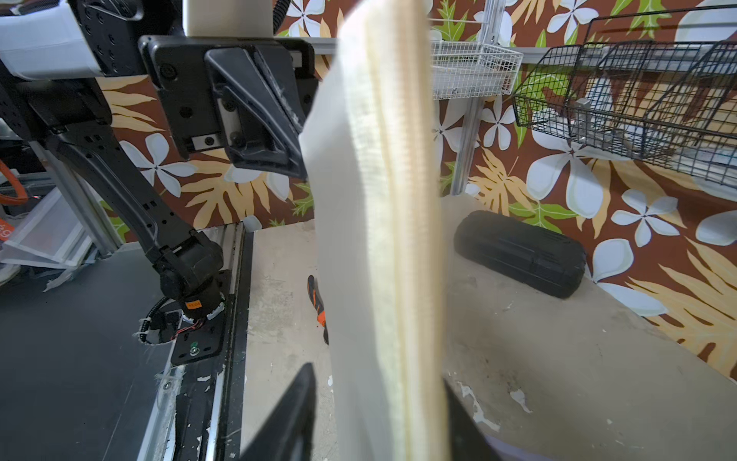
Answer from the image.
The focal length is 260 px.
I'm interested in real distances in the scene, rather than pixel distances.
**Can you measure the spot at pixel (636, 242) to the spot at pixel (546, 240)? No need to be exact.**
14 cm

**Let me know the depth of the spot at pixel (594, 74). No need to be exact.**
49 cm

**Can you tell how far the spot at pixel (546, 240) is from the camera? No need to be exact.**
55 cm

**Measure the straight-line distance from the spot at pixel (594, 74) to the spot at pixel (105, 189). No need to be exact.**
84 cm

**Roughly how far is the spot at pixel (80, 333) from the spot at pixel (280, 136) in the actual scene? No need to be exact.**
59 cm

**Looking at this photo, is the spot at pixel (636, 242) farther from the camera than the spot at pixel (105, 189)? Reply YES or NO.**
YES

